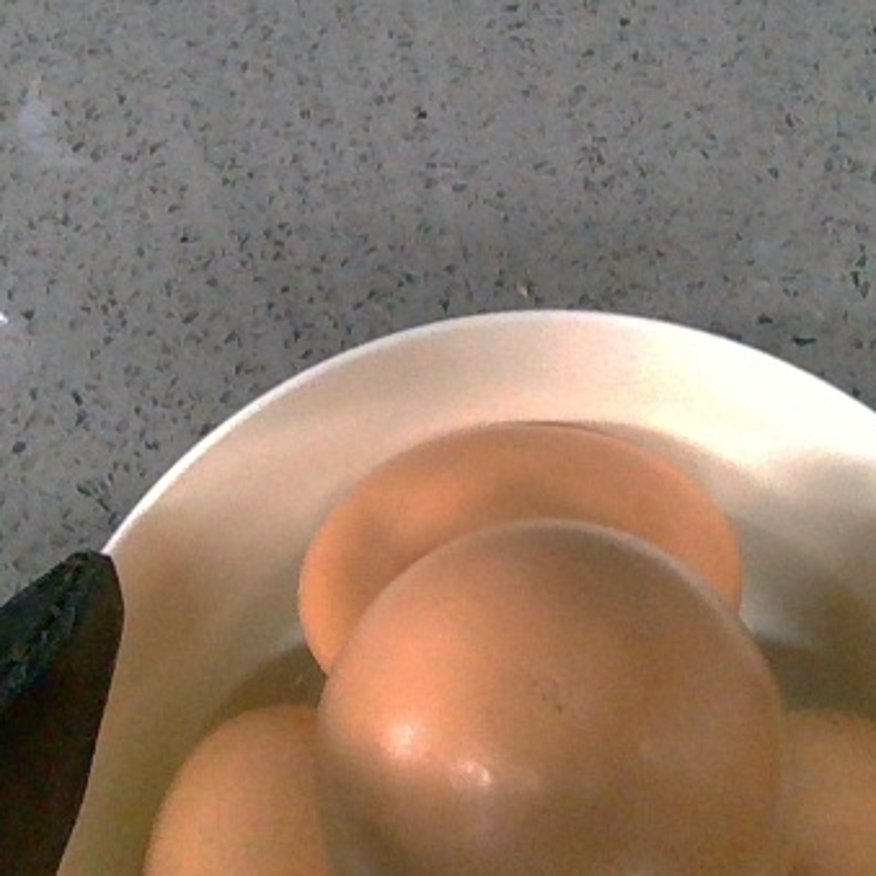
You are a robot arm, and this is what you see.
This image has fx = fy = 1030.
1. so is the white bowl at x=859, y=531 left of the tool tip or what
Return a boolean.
false
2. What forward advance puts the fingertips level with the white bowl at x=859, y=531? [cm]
approximately 2.6 cm
